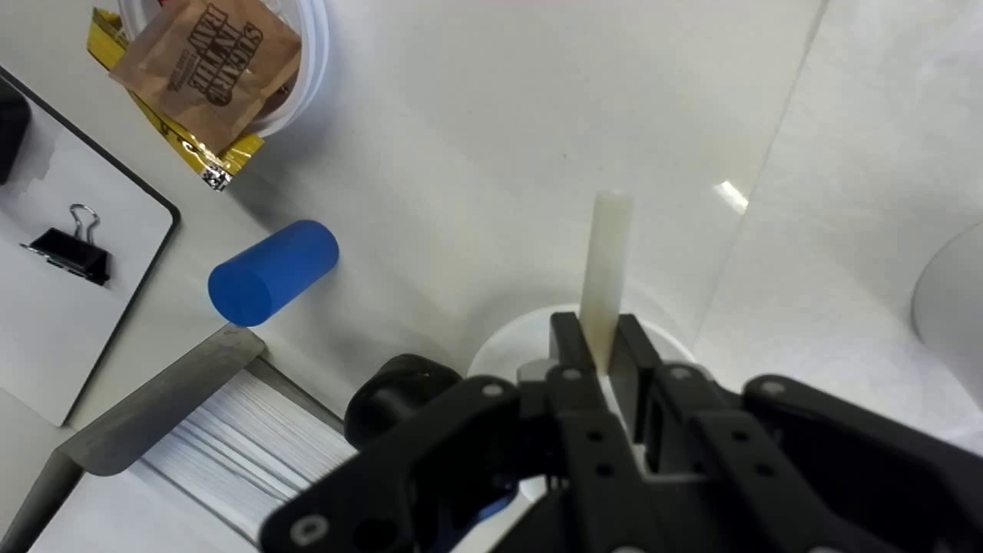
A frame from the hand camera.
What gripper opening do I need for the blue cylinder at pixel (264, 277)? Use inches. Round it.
~1 inch.

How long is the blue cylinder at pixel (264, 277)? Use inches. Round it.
~3 inches.

